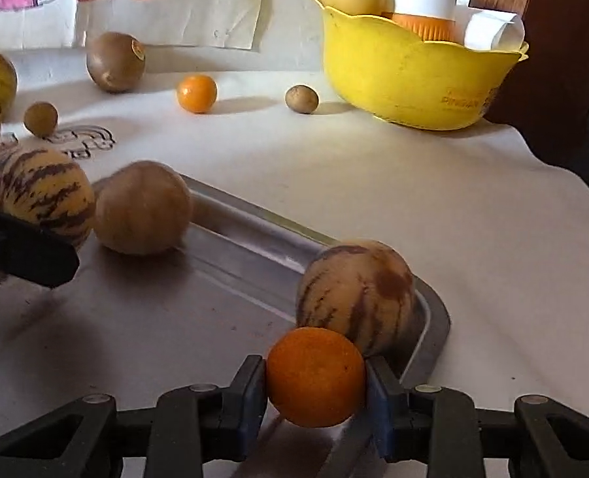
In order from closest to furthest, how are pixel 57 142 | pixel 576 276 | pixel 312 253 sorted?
1. pixel 312 253
2. pixel 576 276
3. pixel 57 142

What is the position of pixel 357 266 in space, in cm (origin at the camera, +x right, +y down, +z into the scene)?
(2.4, 1.1, 18.7)

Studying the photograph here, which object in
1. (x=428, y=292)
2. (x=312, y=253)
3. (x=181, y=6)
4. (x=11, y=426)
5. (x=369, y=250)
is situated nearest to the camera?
(x=11, y=426)

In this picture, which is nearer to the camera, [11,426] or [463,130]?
[11,426]

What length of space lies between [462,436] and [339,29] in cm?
38.5

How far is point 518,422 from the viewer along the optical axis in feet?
0.27

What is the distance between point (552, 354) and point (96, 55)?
420mm

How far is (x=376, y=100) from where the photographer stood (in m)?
0.42

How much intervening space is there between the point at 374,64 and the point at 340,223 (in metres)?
0.17

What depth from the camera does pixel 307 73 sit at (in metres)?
0.53

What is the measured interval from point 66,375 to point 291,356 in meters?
0.10

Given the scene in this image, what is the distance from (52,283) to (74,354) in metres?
0.04

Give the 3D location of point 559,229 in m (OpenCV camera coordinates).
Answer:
(0.202, -0.008, 0.335)

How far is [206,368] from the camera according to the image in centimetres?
18.7

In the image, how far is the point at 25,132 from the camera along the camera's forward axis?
0.33 m

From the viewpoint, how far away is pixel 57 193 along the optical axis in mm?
155

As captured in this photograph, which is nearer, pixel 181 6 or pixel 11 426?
pixel 11 426

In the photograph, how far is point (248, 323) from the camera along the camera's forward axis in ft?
0.70

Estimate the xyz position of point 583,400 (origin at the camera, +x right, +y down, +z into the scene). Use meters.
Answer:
(0.139, 0.078, 0.198)

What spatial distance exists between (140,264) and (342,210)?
0.13 m

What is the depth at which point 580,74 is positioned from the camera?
0.54 meters

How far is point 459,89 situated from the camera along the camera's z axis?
39.1cm

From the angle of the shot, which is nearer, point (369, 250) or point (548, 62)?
point (369, 250)
